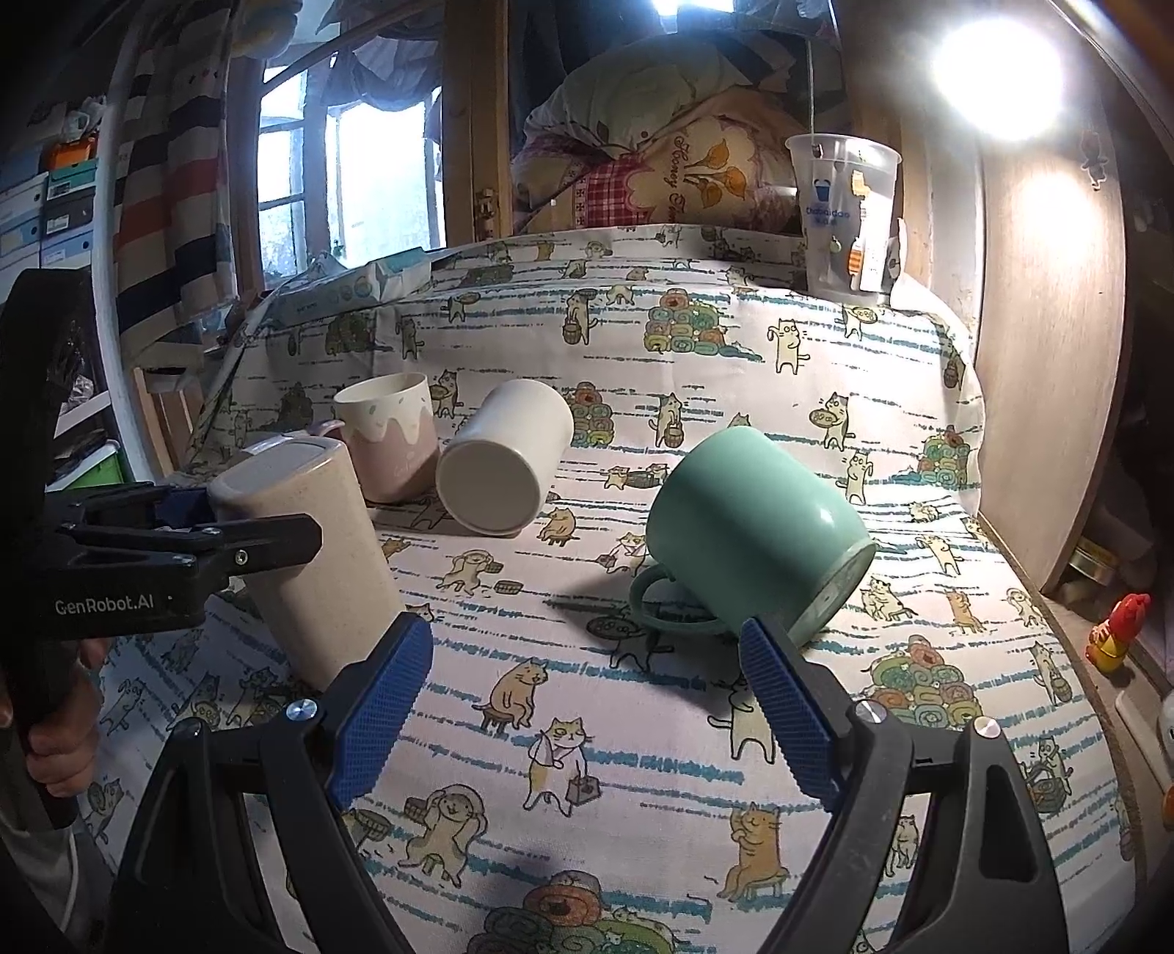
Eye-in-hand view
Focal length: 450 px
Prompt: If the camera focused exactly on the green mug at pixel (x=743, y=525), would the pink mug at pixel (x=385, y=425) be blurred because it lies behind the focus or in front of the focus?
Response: behind the focus

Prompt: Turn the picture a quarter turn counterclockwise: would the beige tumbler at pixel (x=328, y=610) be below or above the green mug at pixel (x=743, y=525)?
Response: below

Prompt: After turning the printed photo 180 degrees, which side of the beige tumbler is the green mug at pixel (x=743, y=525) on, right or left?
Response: left

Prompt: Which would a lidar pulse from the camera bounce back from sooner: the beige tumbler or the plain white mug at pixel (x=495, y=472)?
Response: the beige tumbler

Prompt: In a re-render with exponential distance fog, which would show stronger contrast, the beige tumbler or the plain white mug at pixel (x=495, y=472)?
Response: the beige tumbler

